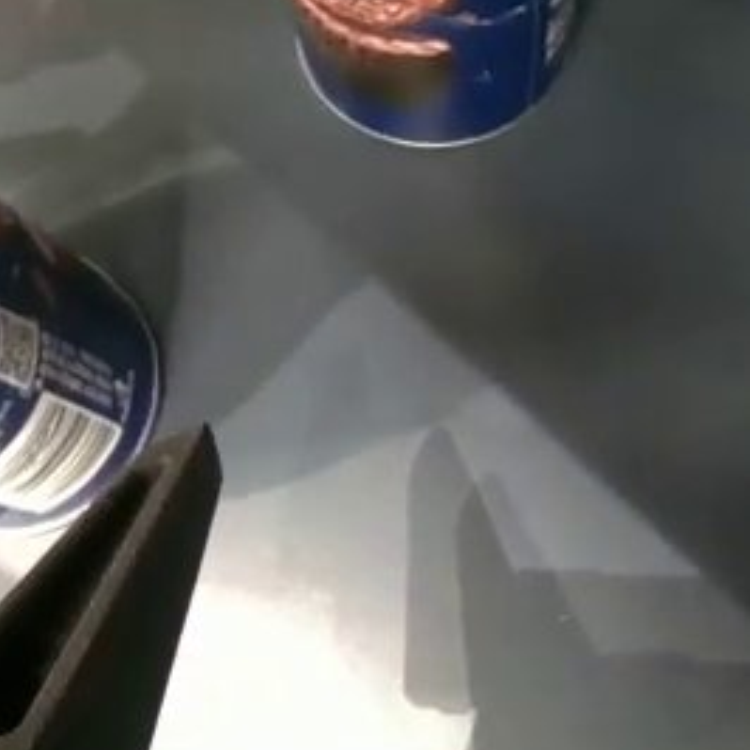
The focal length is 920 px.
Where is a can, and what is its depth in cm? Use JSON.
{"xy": [427, 52], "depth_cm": 19.5}
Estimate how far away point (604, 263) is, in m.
0.226
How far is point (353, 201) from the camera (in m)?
0.233
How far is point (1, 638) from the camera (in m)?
0.083
